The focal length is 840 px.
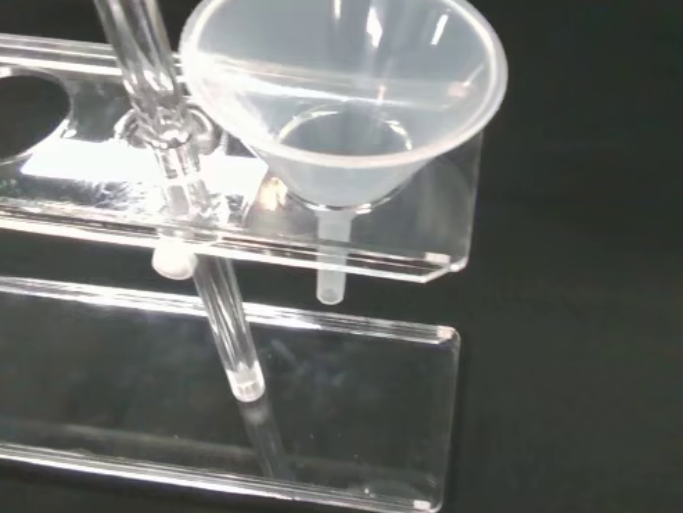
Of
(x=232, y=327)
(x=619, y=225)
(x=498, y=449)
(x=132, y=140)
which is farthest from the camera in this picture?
(x=619, y=225)

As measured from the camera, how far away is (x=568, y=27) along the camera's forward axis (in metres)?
0.567

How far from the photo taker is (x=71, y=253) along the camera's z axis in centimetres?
47.4

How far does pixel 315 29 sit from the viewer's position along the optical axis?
10.33 inches

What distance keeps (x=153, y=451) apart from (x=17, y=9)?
0.364 metres

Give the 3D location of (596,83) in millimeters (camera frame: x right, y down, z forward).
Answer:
(162, -110, 534)

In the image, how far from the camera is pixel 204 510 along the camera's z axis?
38.0 centimetres

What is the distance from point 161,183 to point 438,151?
0.093 m

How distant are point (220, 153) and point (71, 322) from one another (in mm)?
214

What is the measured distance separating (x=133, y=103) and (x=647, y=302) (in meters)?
0.289

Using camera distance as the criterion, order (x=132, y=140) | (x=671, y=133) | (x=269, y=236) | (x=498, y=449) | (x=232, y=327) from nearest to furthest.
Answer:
(x=269, y=236)
(x=132, y=140)
(x=232, y=327)
(x=498, y=449)
(x=671, y=133)

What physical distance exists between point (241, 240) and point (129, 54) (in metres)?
0.062

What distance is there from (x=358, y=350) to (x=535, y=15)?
290 millimetres

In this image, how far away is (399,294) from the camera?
444mm

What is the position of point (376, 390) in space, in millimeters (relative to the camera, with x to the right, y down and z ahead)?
(17, 65, 409)

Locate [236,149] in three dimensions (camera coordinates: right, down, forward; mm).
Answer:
(-33, -34, 269)

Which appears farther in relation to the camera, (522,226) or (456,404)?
(522,226)

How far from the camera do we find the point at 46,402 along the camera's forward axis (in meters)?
0.417

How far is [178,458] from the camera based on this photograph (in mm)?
395

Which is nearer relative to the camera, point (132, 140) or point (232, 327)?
point (132, 140)

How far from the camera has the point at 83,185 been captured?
0.858 ft

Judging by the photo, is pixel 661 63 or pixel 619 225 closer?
pixel 619 225

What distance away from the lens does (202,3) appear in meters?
0.246
